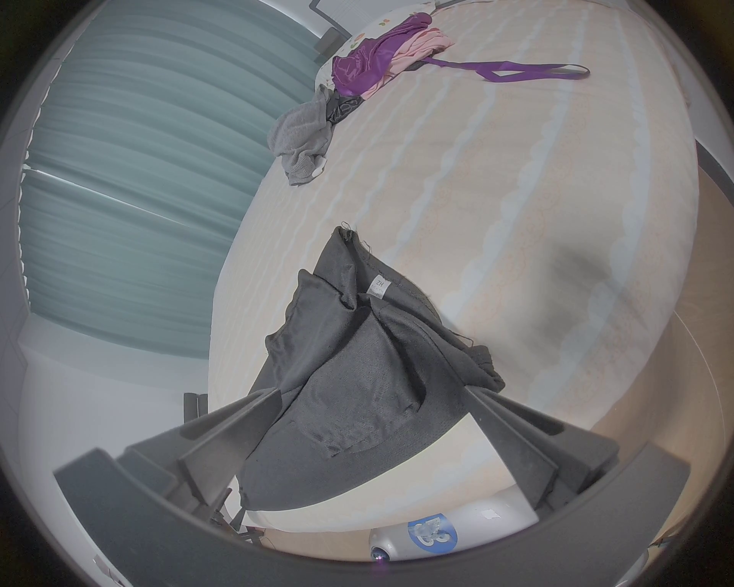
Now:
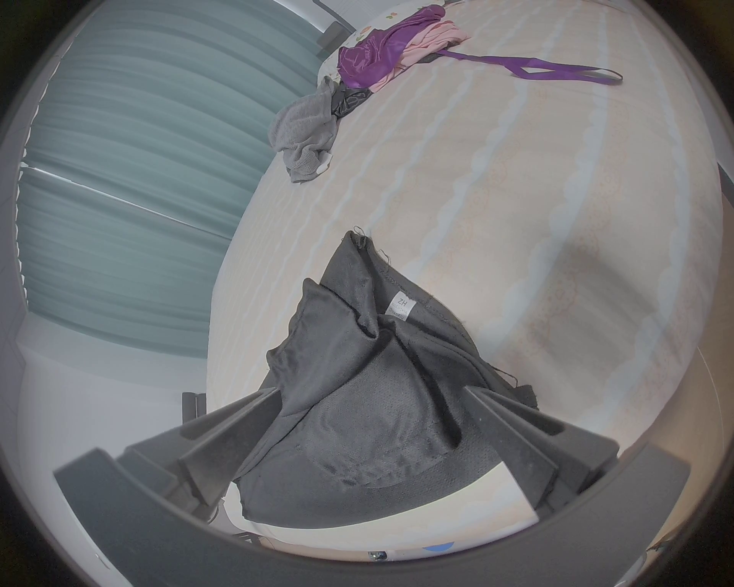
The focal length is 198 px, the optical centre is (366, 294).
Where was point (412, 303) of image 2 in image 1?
[387, 283]
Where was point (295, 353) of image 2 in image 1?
[291, 337]
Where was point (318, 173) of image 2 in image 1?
[313, 176]
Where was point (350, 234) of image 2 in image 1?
[338, 229]
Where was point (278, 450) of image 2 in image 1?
[274, 430]
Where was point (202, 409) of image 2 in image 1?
[204, 408]
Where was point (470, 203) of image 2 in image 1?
[437, 197]
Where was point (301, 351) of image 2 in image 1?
[296, 335]
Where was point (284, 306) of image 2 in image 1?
[282, 297]
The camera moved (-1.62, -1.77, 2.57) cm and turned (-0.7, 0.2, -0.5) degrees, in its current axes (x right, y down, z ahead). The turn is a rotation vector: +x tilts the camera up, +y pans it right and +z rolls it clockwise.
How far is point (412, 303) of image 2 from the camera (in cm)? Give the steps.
In image 1: (387, 283)
Lens distortion: small
Corrected for the turn = (387, 283) rotated by (0.7, -0.2, 0.5) degrees = (386, 281)
Shift in x = 386 - 412 = -26 px
Pixels from centre = 386 - 366 = 20 px
Depth = (focal length × move right - pixels from centre × move ahead) / shift = (198 × (-1.62) - 20 × 2.57) / (-26) = (-320.76 - 51.4) / (-26) = -372.16 / (-26) = 14.3 cm
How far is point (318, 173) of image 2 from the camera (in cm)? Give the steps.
In image 1: (313, 176)
Lens distortion: too large to triangulate
Depth by eye ≈ 32.9 cm
